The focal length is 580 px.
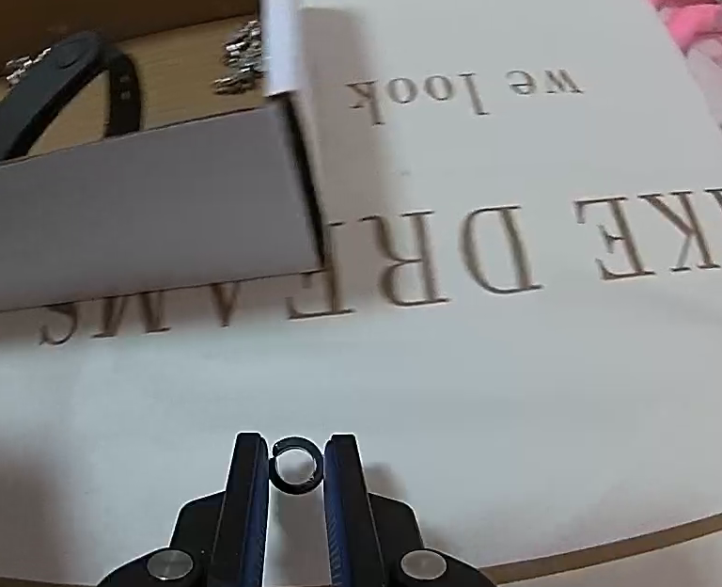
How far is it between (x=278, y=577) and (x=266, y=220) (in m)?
0.087

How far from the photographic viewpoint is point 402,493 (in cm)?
13.8

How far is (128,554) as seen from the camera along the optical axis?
0.132 meters

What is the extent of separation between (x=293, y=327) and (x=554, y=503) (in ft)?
0.273

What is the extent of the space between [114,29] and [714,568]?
273mm

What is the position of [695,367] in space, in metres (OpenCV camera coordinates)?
(0.097, 0.020, 0.146)

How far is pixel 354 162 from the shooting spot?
0.576ft

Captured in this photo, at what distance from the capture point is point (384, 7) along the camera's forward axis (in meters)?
0.204

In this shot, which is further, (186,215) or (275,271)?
(275,271)

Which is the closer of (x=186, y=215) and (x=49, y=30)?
(x=186, y=215)

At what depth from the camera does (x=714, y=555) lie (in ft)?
0.412

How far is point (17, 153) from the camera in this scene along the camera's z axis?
0.413ft

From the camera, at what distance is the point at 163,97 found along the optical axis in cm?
19.0

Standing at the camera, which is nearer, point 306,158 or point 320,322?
point 306,158

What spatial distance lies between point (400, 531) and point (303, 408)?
65 mm

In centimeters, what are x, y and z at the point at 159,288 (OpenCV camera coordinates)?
(-5.8, -0.2, 16.0)

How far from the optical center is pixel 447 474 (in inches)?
5.48

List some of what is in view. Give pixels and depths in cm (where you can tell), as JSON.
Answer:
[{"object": "cloth", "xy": [535, 380], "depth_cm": 14.7}, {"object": "white cardboard box", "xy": [74, 248], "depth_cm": 13.3}, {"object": "dark band", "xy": [55, 98]}]
